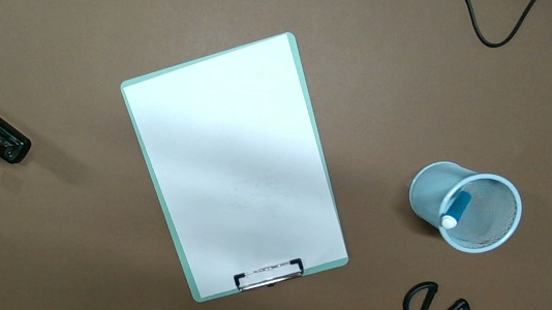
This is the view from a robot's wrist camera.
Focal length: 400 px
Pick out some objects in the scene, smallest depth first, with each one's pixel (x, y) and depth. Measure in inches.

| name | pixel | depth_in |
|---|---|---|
| blue marker | [451, 219] | 16.4 |
| blue mesh pen cup | [473, 212] | 19.5 |
| teal clipboard | [234, 156] | 20.2 |

